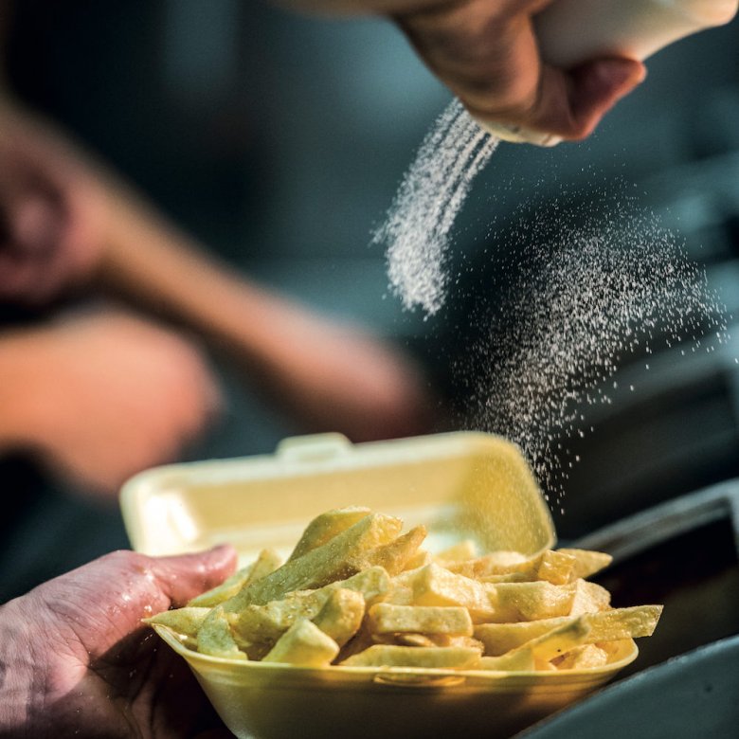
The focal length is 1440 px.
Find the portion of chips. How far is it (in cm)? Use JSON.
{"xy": [410, 605], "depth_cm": 49.7}
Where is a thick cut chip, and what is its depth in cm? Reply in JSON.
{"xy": [594, 621], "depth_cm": 49.9}
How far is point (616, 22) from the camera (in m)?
0.484
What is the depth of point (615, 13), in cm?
48.2
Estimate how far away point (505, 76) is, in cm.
48.2
